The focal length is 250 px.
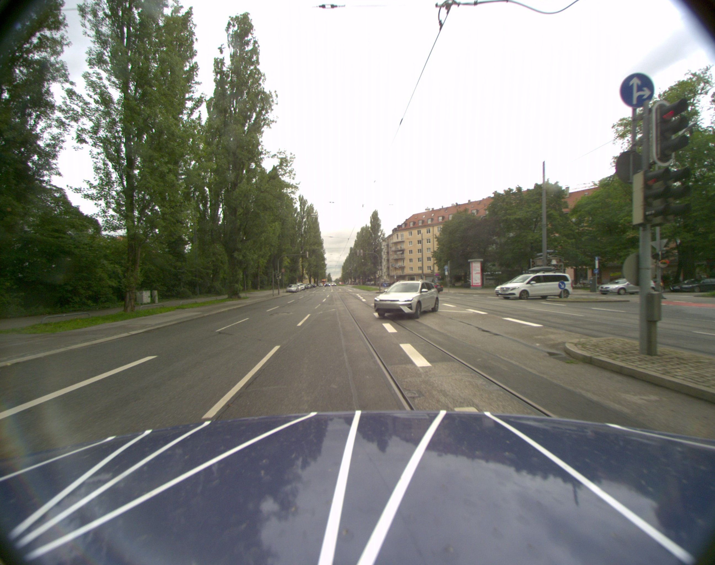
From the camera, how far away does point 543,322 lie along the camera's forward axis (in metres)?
8.77

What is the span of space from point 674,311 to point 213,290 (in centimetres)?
3844

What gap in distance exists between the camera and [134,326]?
35.8 ft

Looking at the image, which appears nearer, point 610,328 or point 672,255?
point 610,328

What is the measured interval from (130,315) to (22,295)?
8.90 metres

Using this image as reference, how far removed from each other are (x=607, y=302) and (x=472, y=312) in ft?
33.2

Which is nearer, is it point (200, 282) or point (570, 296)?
point (570, 296)

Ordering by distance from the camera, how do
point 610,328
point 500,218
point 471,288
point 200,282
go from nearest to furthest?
point 610,328 → point 200,282 → point 471,288 → point 500,218

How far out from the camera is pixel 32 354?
6760 millimetres

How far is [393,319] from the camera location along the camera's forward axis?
10459 mm

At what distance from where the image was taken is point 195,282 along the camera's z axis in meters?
29.1

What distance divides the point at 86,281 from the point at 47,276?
275cm

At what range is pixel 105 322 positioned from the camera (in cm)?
1191

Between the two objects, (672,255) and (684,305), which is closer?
(684,305)

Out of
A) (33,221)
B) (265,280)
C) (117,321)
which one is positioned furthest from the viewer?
(265,280)

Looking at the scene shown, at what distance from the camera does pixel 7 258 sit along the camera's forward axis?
12.4 metres

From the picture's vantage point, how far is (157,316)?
13.7 m

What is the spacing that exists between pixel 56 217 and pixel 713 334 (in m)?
27.7

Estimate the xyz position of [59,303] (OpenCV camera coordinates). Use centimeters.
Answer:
(-2043, 123, 1717)

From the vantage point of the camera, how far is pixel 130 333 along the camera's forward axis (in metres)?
9.48

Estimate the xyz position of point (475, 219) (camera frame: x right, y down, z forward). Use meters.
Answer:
(18.83, -10.65, 40.70)

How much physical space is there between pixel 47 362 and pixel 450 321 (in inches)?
467

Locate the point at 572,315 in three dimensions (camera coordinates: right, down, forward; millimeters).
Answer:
(8790, 1229, 10313)
